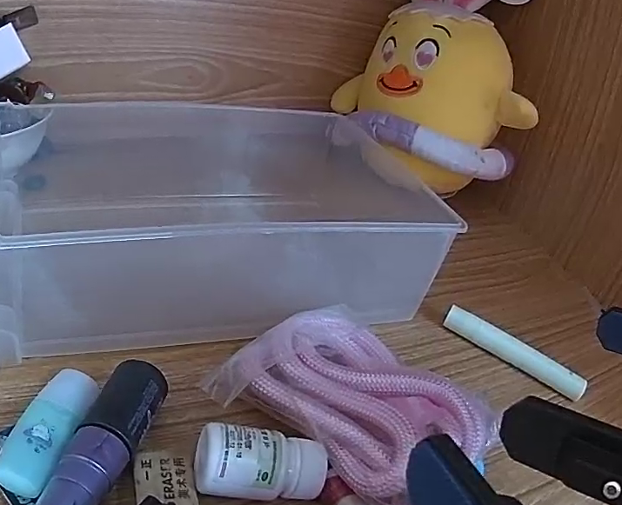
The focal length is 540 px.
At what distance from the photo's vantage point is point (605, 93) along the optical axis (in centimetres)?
40.0

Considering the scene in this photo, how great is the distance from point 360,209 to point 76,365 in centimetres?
22.9

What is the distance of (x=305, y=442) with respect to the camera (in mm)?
205

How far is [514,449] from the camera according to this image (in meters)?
0.136

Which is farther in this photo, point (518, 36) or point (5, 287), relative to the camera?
point (518, 36)

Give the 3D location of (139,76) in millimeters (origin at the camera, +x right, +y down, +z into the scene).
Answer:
(-143, -157, 434)

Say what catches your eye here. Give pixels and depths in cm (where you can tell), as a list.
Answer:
- clear plastic bin [213,240]
- small teal bottle [43,431]: 17.7 cm
- black cap [129,406]: 19.5 cm
- white pill bottle [257,461]: 18.9 cm

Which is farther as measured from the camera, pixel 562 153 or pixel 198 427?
pixel 562 153

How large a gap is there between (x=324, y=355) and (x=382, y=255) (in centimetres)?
6.6

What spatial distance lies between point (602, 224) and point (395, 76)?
22.1 cm

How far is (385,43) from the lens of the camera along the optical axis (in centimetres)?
46.6

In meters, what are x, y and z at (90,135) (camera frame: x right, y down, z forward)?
(-0.142, -0.080, 0.327)

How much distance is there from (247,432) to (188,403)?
5.2 cm

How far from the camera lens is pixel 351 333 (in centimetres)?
26.6

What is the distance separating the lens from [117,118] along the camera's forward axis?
1.076 feet

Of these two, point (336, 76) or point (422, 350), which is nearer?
point (422, 350)

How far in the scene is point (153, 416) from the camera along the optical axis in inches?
8.22

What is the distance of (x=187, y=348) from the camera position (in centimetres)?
26.6
